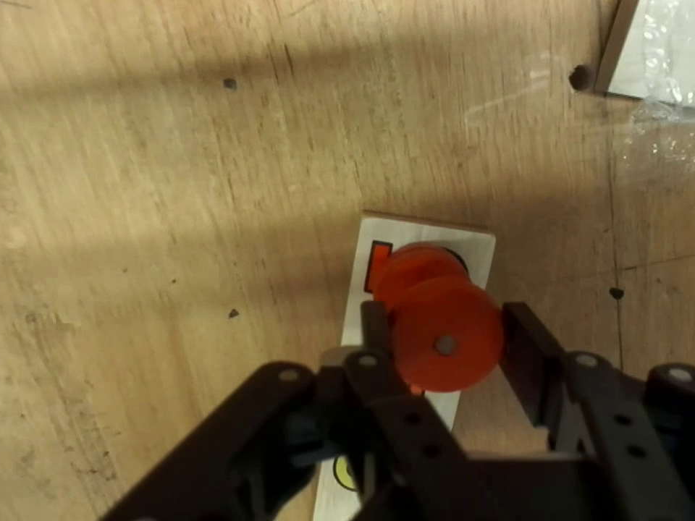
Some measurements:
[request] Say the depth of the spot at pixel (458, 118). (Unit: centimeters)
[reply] 20.6 centimeters.
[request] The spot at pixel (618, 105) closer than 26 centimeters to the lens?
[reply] yes
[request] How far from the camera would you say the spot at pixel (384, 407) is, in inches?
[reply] It's about 3.9 inches away.
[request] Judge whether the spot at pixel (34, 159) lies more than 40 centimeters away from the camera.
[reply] no
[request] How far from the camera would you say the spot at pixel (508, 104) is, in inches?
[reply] It's roughly 8.1 inches from the lens.
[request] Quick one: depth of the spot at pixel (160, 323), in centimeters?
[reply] Roughly 22.6 centimeters.
